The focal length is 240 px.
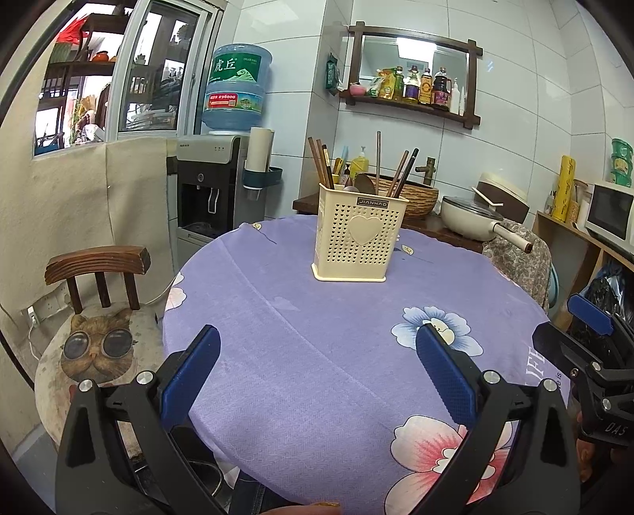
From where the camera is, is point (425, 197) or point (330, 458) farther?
point (425, 197)

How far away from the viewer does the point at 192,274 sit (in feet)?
1.215

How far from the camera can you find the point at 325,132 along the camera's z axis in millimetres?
1123

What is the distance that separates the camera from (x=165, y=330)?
24.7 centimetres

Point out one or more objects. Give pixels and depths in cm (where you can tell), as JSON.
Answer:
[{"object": "cat cushion", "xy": [99, 349]}, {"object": "cream perforated utensil holder", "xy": [358, 241], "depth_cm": 39.3}, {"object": "purple floral tablecloth", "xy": [300, 337], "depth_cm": 28.2}, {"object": "water dispenser", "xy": [214, 190]}]

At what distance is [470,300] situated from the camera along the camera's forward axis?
1.280 ft

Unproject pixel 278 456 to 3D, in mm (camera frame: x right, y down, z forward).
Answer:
(-30, 158, 142)

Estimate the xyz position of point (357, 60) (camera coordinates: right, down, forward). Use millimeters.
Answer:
(230, -1096, 1028)

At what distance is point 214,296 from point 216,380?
14.8 centimetres

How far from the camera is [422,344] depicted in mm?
103

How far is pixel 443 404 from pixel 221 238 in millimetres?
503

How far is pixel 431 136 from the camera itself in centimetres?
108.9

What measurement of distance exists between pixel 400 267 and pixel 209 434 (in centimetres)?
46.1

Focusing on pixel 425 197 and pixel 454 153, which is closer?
pixel 425 197

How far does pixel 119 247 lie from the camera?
0.375 meters

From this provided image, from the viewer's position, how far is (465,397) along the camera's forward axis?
0.060 meters

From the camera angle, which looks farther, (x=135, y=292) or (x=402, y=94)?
(x=402, y=94)

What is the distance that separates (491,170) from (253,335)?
139.7cm
